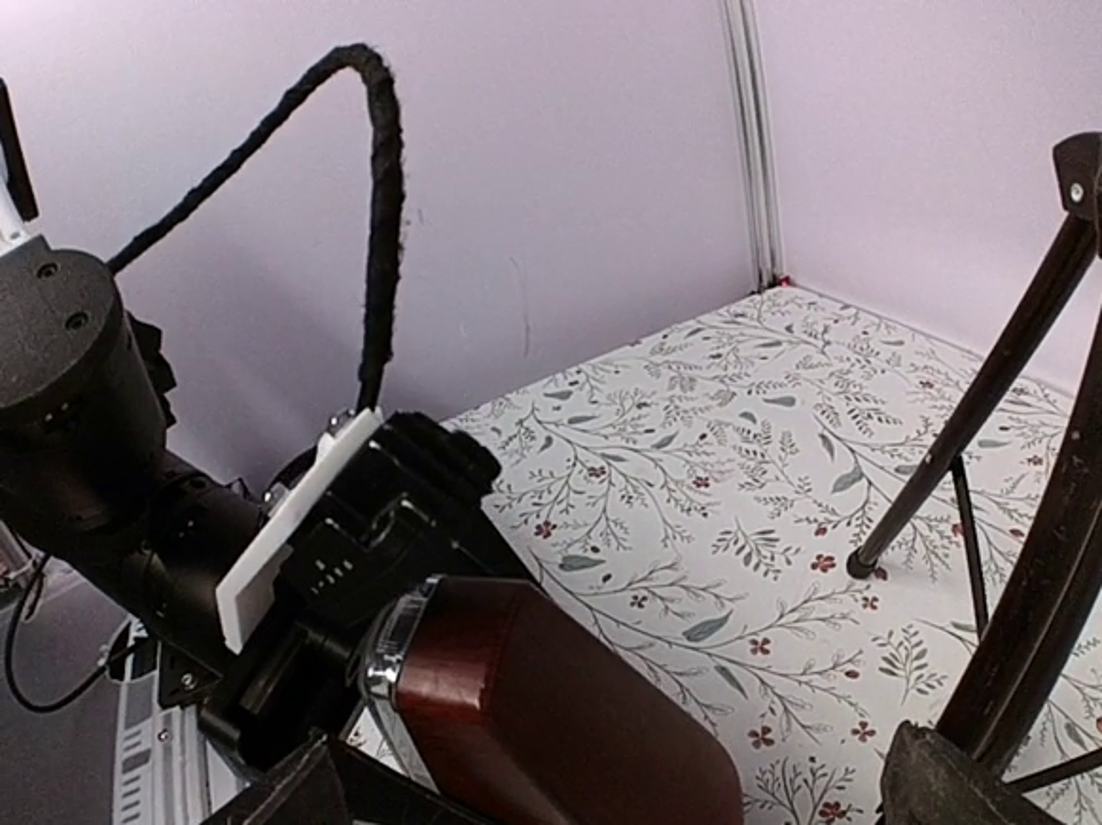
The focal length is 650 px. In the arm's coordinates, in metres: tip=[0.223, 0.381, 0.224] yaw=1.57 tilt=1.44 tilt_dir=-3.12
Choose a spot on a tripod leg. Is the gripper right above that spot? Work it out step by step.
Tripod leg: pixel (1012, 672)
Spot straight below the gripper: below the picture
Offset right in the picture ~ 0.084 m
Offset up in the picture ~ 0.021 m
Picture right, in the arm's axes = (cos(yaw), sin(yaw)) = (cos(1.57), sin(1.57)) = (0.001, 1.000)
Picture up, in the arm's axes = (-sin(yaw), cos(yaw)) = (-1.000, 0.001)
Move = offset right * picture right + offset up * picture up = 0.084 * (0.001, 1.000) + 0.021 * (-1.000, 0.001) = (-0.021, 0.084) m
Target = tip + move = (0.223, 0.381) + (-0.021, 0.084) = (0.202, 0.465) m
Length of the move = sqrt((-0.021)**2 + 0.084**2) = 0.087 m
Lined up (within 0.02 m)? 0.087 >= 0.02, so no
